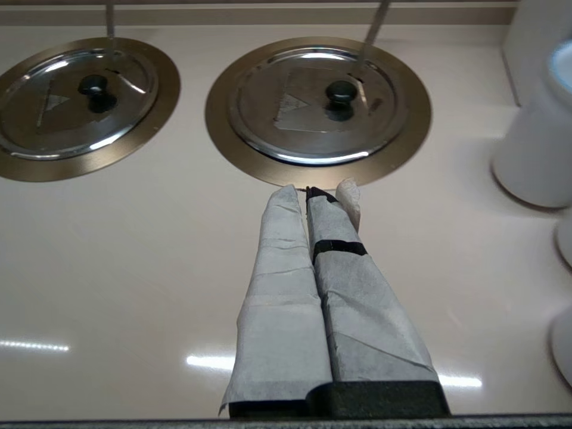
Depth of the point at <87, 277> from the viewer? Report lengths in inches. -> 15.2 inches
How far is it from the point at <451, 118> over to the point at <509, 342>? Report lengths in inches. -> 11.0 inches
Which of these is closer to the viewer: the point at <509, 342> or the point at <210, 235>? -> the point at <509, 342>
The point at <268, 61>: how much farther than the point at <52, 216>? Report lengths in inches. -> 5.4 inches
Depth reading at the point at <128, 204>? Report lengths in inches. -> 17.1 inches
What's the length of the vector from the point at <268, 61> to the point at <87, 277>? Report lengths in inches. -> 15.0 inches
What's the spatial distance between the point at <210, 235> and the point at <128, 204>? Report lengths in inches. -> 4.2 inches
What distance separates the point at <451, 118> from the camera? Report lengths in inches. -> 19.3 inches
